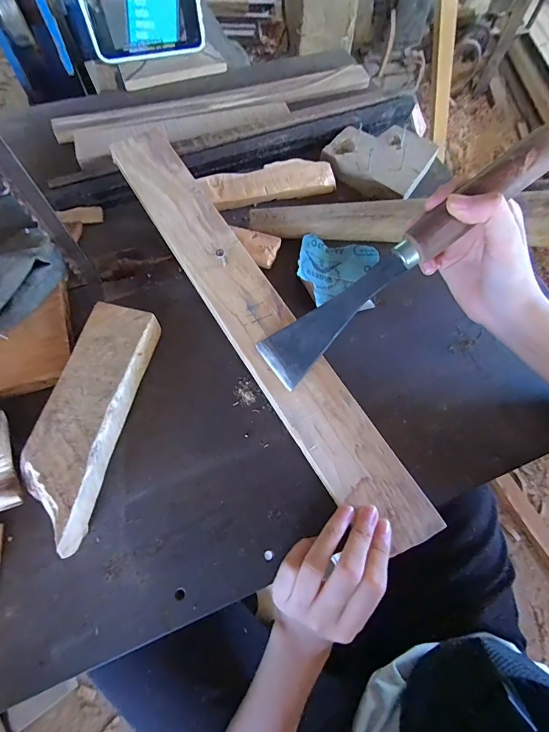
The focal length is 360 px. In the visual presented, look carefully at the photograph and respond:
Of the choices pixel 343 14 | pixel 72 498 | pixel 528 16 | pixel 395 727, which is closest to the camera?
pixel 72 498

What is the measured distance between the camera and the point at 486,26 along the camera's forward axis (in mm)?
1616

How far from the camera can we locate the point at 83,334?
321mm

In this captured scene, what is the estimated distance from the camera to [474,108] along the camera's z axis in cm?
169.0

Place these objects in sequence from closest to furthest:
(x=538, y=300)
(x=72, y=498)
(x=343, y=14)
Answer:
(x=72, y=498)
(x=538, y=300)
(x=343, y=14)

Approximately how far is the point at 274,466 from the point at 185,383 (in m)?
0.11

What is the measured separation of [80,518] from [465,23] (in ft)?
7.25

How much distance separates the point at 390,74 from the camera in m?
1.17

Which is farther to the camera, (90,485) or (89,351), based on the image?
(89,351)

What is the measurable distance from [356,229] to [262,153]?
0.16 metres

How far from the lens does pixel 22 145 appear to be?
455mm

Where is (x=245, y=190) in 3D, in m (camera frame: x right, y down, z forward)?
(-0.033, -0.201, 0.416)

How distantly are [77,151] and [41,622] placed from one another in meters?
0.49

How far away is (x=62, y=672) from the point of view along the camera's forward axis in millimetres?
243

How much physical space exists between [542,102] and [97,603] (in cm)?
235.3

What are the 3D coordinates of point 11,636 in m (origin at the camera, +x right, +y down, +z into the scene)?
(-0.183, 0.188, 0.251)

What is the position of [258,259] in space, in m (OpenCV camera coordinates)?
(-0.016, -0.112, 0.382)

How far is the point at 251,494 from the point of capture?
298mm

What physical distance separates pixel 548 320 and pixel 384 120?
359 mm

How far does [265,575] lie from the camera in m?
0.28

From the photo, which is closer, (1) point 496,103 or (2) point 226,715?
(2) point 226,715

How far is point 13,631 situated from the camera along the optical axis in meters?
0.25

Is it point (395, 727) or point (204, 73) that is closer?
point (395, 727)
